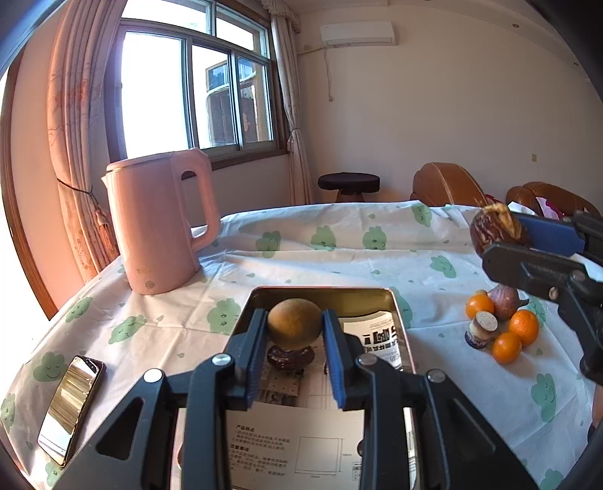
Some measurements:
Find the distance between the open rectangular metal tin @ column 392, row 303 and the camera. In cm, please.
about 22 centimeters
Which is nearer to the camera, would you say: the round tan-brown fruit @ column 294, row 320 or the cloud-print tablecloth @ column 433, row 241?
the round tan-brown fruit
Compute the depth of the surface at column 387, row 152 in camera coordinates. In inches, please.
about 84 inches
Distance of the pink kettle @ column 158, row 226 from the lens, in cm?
about 30 centimeters
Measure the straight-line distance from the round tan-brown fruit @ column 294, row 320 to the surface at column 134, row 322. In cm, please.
about 28 centimeters
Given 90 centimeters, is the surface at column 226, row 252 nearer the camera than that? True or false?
true
